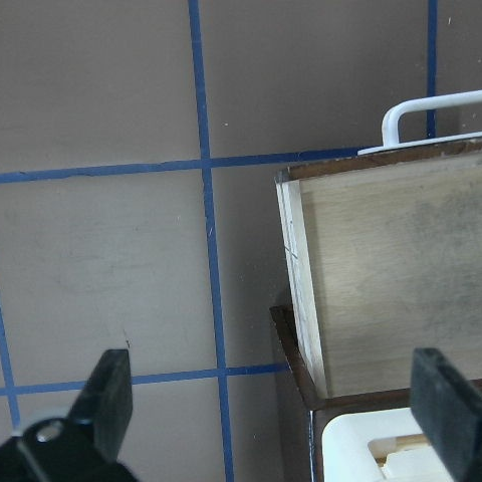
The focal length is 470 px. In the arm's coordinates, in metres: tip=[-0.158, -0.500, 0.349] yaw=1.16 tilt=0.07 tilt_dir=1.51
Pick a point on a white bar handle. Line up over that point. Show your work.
White bar handle: pixel (391, 115)
Going straight down, the gripper lands at: (233, 217)
Offset right in the image ≈ 0.111 m
Offset up in the image ≈ 0.092 m
Image right, in the arm's axes = (cos(yaw), sin(yaw)) = (cos(1.16), sin(1.16)) = (0.399, 0.917)
Image up, in the arm's axes = (-sin(yaw), cos(yaw)) = (-0.917, 0.399)
Move = offset right × image right + offset up × image up = 0.111 × (0.399, 0.917) + 0.092 × (-0.917, 0.399) = (-0.040, 0.138) m
New position = tip + move = (-0.158, -0.500) + (-0.040, 0.138) = (-0.198, -0.362) m
Length of the move = √((-0.040)² + 0.138²) = 0.144 m
Lined up already (within 0.02 m)? 0.144 ≥ 0.02, so no
